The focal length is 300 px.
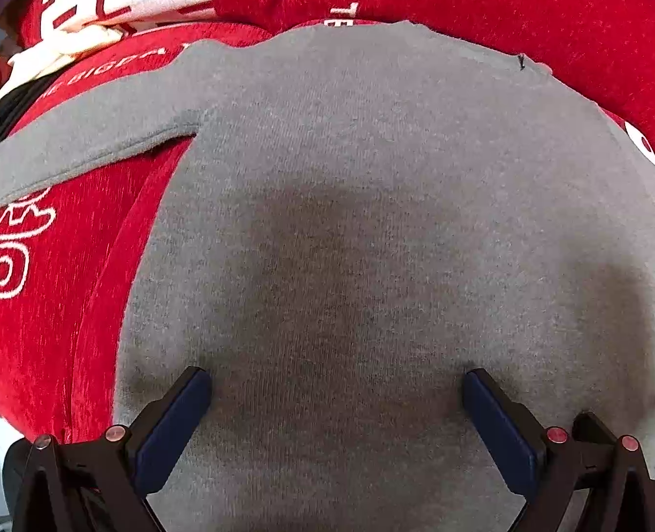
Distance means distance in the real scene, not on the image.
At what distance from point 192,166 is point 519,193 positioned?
0.18 meters

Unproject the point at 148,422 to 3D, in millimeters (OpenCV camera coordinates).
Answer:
(-55, 47, 71)

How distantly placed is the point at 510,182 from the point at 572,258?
0.06 m

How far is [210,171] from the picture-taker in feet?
0.47

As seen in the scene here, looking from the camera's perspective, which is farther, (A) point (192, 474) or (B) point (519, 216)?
(B) point (519, 216)

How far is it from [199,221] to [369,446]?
0.12 meters

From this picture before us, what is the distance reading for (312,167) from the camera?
14.4 cm

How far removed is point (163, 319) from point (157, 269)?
0.02m

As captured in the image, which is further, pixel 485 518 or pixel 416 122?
pixel 416 122

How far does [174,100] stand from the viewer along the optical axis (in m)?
0.18

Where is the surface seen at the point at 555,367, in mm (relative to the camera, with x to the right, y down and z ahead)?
(107, 46, 106)

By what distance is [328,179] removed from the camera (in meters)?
0.14

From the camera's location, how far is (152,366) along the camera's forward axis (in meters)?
0.11

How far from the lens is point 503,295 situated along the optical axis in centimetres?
12.0

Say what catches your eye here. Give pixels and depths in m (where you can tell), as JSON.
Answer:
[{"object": "small grey long-sleeved sweater", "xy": [380, 223], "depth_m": 0.133}, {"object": "red cloth", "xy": [29, 320]}]

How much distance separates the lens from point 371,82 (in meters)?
0.18

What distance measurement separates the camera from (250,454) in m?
0.10
